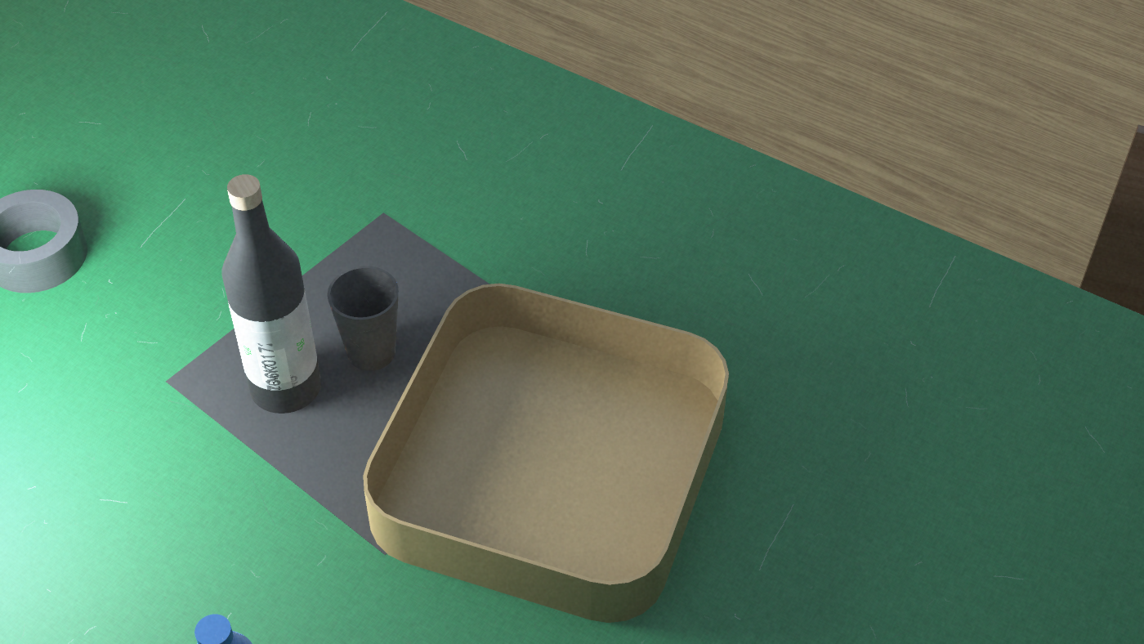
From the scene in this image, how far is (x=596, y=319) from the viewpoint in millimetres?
1769

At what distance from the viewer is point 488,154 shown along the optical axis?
200.6 centimetres

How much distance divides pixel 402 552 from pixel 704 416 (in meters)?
0.351

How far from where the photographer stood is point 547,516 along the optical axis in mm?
1673

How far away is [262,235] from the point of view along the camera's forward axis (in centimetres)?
158.7

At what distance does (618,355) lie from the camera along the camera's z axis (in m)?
1.804

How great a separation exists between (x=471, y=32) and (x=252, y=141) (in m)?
0.326

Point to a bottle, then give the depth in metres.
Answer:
[269, 307], 1.628 metres

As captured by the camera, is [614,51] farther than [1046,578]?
Yes

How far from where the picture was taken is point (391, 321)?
68.58 inches

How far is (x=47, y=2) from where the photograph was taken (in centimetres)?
218.4

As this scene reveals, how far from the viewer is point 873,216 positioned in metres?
1.942

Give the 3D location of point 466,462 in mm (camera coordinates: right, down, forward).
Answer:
(-108, 143, 1715)

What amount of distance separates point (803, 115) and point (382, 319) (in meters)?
1.460

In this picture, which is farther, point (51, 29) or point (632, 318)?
point (51, 29)

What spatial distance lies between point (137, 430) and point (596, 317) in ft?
1.617

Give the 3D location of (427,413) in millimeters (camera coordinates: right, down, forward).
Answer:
(-151, 96, 1754)

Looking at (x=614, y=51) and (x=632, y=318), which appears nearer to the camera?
(x=632, y=318)
